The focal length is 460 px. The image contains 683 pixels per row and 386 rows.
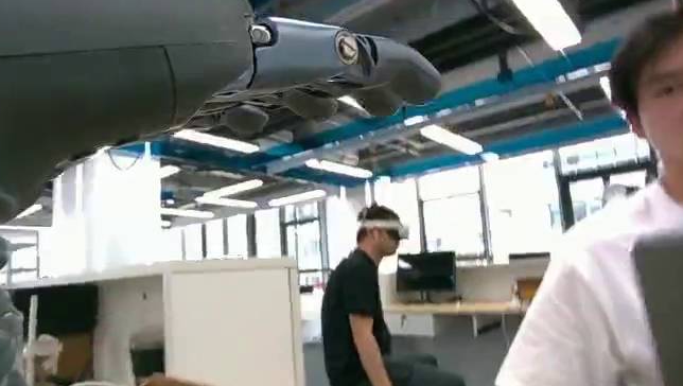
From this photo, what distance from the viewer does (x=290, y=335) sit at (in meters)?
0.586

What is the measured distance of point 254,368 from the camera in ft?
1.780

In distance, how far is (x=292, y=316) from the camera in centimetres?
59.3

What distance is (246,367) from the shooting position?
53.5 centimetres

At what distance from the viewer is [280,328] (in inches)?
22.74
